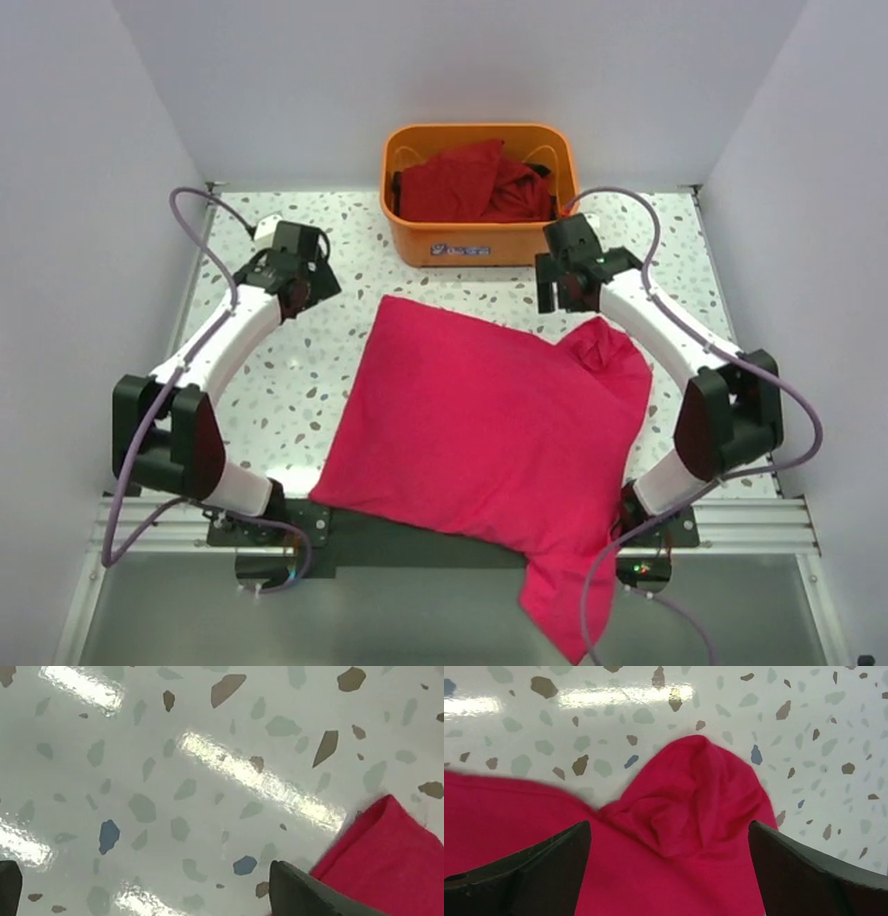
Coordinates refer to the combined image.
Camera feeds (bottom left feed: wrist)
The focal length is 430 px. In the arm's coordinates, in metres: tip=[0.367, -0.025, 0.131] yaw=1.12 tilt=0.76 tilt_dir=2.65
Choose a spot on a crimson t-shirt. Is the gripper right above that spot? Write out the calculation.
Crimson t-shirt: pixel (423, 873)
Spot straight below the gripper: (142, 823)
Error right in the image ≈ 0.187 m
Error up in the image ≈ -0.034 m
Image right, in the arm's axes = (cos(yaw), sin(yaw)) = (cos(1.12), sin(1.12)) = (0.436, 0.900)
Image up, in the arm's axes = (-sin(yaw), cos(yaw)) = (-0.900, 0.436)
Move = error right × image right + error up × image up = 0.187 × (0.436, 0.900) + (-0.034) × (-0.900, 0.436) = (0.112, 0.153) m
Goal = tip + move = (0.367, -0.025) + (0.112, 0.153) = (0.479, 0.128) m
Distance to move = √(0.112² + 0.153²) = 0.190 m
Lined up (within 0.02 m)? 0.190 ≥ 0.02, so no
